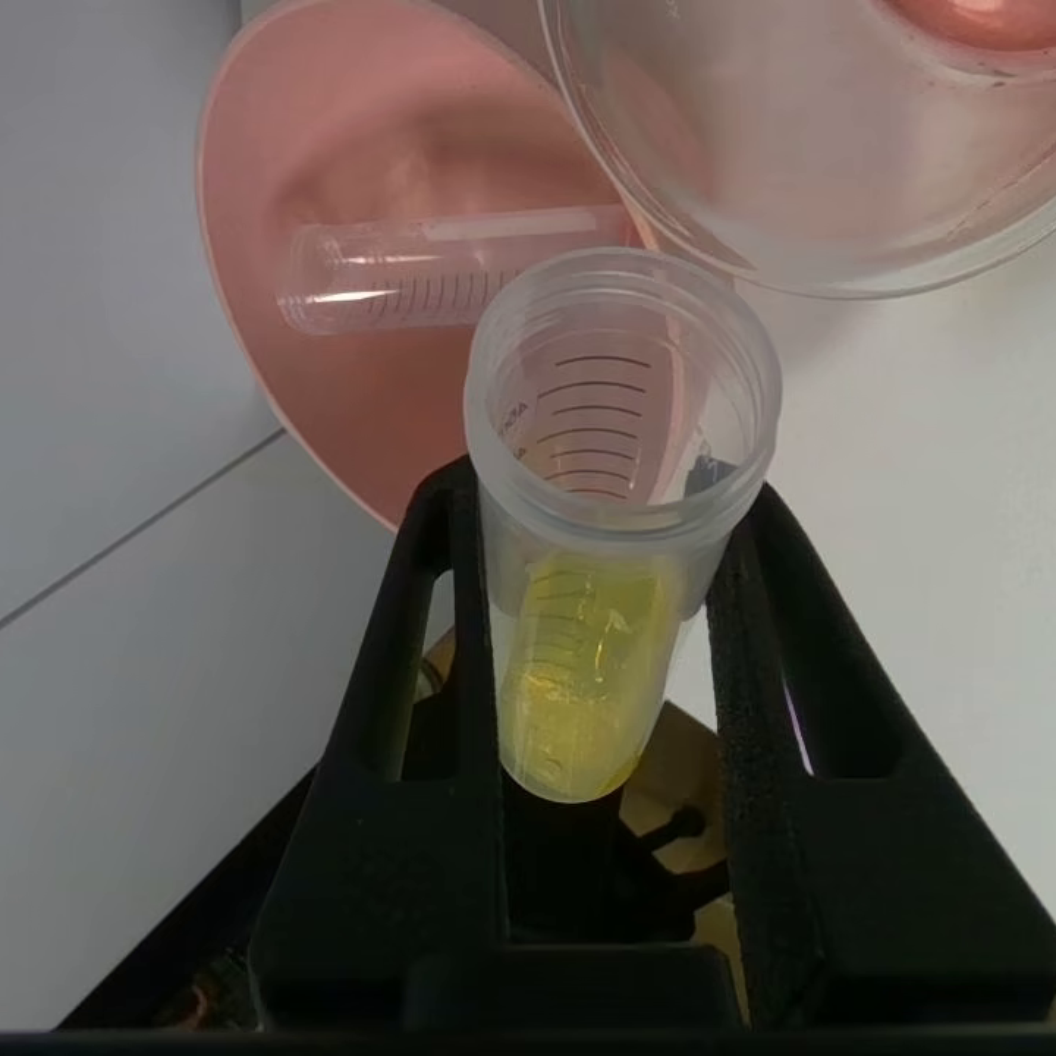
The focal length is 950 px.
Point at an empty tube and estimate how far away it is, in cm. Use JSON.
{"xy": [423, 272], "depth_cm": 26.9}
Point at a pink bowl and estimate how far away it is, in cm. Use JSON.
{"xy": [363, 398], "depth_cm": 29.5}
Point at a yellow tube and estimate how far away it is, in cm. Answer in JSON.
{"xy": [599, 585], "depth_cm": 10.6}
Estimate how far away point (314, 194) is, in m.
0.27
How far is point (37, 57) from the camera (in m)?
0.26
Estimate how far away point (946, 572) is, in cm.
27.3
